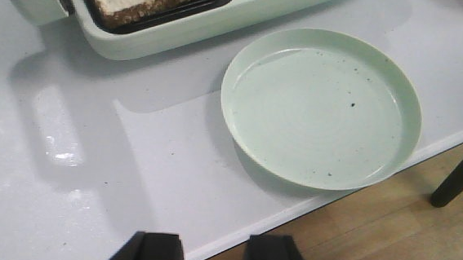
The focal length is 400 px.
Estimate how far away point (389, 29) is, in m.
0.442
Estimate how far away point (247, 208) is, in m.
0.336
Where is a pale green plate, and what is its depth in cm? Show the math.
Position in the image: (321, 107)
Edges: (222, 89), (420, 129)
Span in pixels = sqrt((420 - 222)^2 + (129 - 89)^2) = 202 px
True span ≈ 18.1 cm
Depth = focal length * true span / span in pixels = 400 * 18.1 / 202 = 35.8 cm
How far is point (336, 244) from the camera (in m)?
1.129
